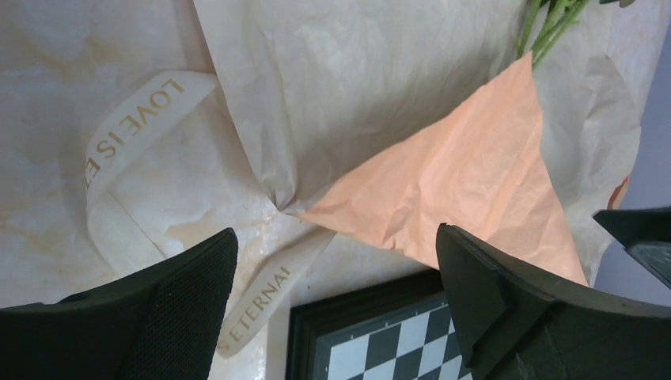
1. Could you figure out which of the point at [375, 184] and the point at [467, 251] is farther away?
The point at [375, 184]
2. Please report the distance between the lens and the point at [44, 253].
~16.8 centimetres
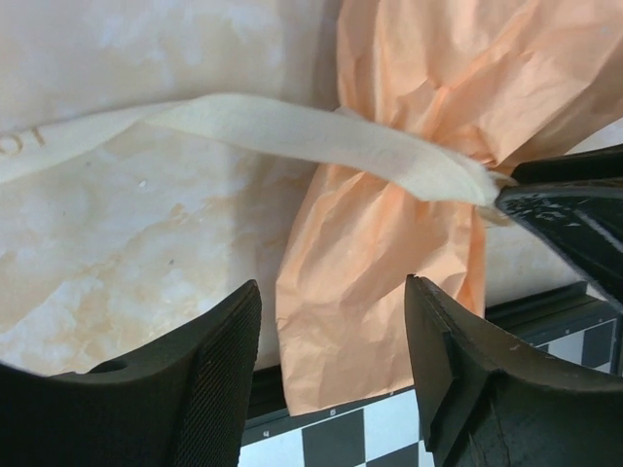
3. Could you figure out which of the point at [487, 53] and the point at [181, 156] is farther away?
The point at [181, 156]
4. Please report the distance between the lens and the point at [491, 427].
~6.6 centimetres
